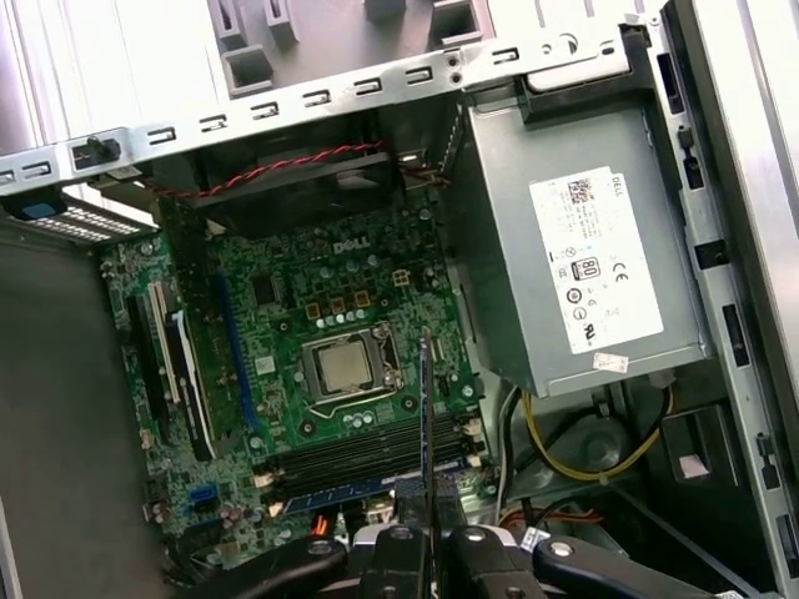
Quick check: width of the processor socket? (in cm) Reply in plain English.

Best guess: 6.7 centimeters.

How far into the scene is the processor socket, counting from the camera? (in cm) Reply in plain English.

I'd estimate 35.2 centimeters.

